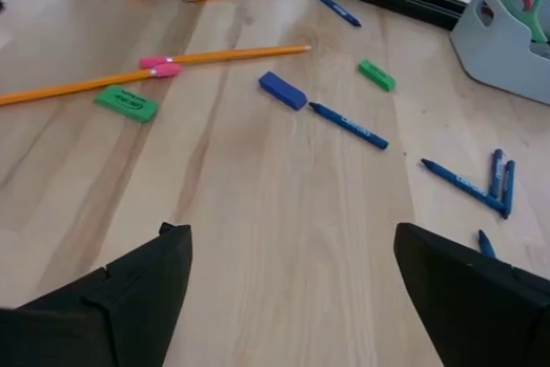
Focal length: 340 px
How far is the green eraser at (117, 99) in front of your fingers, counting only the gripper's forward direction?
The green eraser at (117, 99) is 18.4 cm ahead.
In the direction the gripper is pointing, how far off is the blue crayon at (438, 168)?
I'd say 21.5 cm.
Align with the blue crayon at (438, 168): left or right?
Right, no doubt.
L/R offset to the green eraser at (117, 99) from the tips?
12.7 cm left, roughly.
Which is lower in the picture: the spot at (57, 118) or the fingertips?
The fingertips are lower in the picture.
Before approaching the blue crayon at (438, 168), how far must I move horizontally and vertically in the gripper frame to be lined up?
Go 16.1 cm right and 5.0 cm down.
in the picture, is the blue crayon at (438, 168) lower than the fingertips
No.
